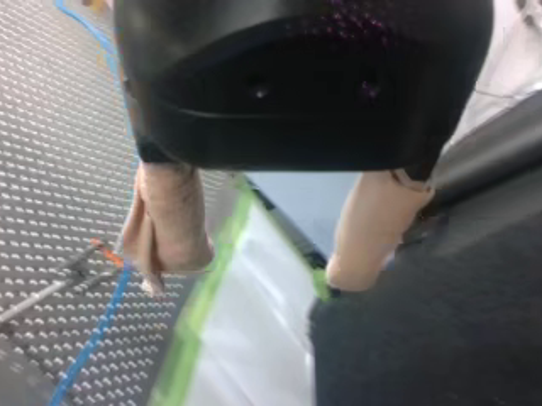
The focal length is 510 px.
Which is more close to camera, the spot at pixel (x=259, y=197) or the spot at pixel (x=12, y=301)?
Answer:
spot at pixel (x=12, y=301)
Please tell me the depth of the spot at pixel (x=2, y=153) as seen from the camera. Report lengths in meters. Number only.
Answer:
0.577
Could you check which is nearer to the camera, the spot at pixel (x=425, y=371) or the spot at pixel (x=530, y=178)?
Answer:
spot at pixel (x=425, y=371)
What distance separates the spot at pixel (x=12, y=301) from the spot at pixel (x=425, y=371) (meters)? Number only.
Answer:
0.676
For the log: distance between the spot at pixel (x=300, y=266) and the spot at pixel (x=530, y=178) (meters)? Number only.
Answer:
0.631
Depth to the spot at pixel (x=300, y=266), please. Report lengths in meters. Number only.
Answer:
1.139
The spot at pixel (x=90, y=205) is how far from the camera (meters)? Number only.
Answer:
0.658
